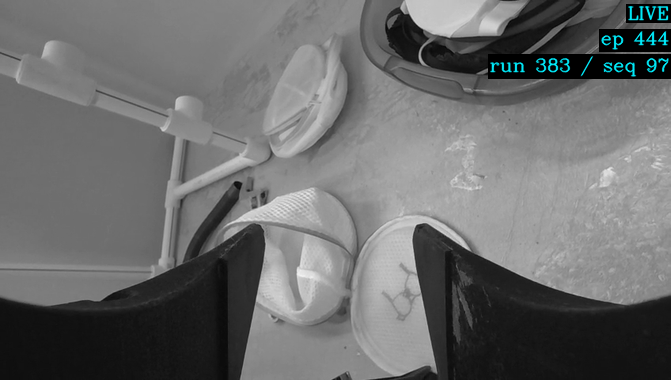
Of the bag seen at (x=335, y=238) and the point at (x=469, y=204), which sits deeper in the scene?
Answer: the bag seen at (x=335, y=238)
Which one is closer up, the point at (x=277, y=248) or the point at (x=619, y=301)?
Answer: the point at (x=619, y=301)
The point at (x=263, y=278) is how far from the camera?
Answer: 43.6 cm
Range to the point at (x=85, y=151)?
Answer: 81.6 cm
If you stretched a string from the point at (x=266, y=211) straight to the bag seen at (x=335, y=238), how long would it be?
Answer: 8.8 cm
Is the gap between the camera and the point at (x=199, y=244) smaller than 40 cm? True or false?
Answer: false
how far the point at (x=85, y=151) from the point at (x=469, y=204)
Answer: 89.2 cm
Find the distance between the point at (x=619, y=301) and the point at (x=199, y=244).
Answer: 64.5 cm
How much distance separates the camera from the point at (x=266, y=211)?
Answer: 40.3 cm
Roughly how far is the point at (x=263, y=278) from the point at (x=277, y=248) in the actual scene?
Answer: 4.3 cm
